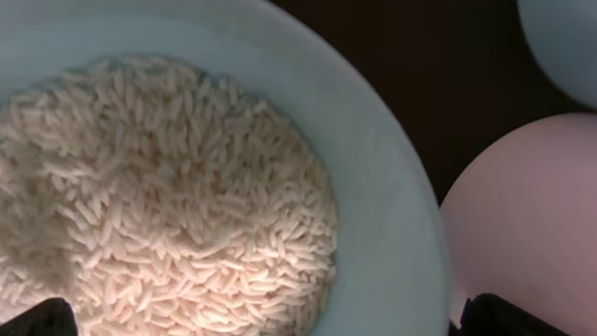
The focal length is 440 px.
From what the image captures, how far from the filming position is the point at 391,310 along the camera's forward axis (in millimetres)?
92

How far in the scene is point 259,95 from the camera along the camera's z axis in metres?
0.099

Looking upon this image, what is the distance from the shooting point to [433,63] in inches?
4.51

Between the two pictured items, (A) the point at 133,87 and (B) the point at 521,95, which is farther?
(B) the point at 521,95

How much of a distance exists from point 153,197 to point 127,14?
0.041 meters

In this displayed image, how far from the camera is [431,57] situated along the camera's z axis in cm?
11.4

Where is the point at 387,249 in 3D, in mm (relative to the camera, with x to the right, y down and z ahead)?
(18, 17, 91)

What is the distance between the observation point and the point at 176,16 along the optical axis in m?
0.077

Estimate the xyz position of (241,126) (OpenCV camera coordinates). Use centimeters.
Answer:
(-1.3, -1.0, 10.1)

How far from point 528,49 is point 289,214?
75mm

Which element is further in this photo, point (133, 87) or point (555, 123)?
point (555, 123)

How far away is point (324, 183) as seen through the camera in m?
0.106

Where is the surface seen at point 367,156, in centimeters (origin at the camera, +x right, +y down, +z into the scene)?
(1.3, -0.2, 8.4)

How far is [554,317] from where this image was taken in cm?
9.8

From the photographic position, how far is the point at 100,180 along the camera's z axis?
0.097 metres

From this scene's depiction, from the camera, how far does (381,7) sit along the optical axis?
109mm

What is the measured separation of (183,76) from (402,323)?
7.0cm

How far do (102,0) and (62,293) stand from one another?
6.8 cm

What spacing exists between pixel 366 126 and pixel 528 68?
0.067 m

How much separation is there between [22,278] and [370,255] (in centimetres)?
8.1

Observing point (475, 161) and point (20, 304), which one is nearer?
point (20, 304)
